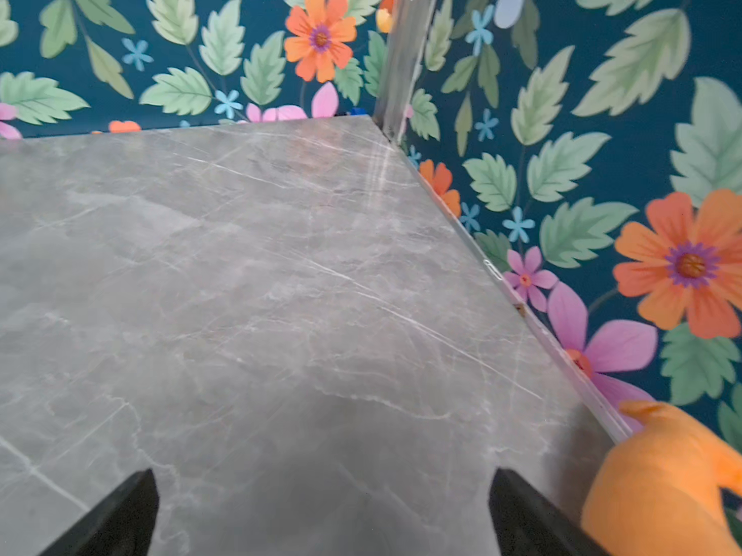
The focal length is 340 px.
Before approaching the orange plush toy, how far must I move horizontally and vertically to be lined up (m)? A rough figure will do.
right by 0.14m; down by 0.05m
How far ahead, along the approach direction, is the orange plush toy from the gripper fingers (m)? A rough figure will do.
0.03m
